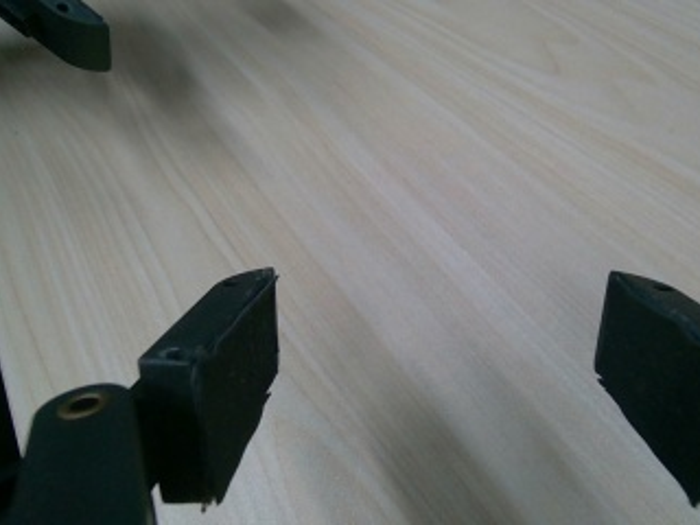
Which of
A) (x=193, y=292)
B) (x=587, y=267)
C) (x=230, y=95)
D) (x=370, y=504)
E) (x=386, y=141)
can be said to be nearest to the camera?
(x=370, y=504)

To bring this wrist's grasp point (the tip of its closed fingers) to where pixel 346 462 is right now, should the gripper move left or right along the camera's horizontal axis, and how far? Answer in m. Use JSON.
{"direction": "left", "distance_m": 0.019}

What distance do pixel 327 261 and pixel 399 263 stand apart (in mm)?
25

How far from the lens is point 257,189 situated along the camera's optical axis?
0.192 metres

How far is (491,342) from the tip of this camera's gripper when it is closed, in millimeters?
40

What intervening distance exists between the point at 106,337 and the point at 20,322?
0.120 feet

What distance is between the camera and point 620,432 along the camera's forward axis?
4.66 inches

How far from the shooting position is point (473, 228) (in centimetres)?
16.1

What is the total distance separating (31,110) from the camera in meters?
0.252

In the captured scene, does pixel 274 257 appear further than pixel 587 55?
No

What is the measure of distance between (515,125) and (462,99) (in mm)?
27

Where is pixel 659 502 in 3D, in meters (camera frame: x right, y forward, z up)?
(0.075, 0.109, -0.058)

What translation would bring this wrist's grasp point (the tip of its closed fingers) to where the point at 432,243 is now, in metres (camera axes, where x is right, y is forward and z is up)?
(0.010, 0.050, 0.013)

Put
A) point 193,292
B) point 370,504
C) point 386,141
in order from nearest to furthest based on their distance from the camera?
point 370,504 → point 193,292 → point 386,141

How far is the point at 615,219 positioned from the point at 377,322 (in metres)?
0.087

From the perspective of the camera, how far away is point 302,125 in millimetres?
207

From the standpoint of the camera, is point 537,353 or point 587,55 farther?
point 587,55

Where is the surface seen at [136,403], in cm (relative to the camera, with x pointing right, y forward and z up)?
(-2.9, 6.8, -1.9)

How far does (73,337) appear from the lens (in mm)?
171

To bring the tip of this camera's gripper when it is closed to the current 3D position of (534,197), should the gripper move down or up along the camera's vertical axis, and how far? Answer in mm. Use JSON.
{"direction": "up", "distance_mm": 29}

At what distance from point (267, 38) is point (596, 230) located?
0.190 m

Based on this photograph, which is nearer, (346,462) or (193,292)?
(346,462)

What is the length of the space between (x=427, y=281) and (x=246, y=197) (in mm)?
81

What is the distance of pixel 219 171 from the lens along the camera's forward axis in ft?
0.661

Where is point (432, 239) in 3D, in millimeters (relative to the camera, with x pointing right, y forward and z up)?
(29, 162, 8)

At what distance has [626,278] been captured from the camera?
0.085m

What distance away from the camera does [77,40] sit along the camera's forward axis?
0.159 metres
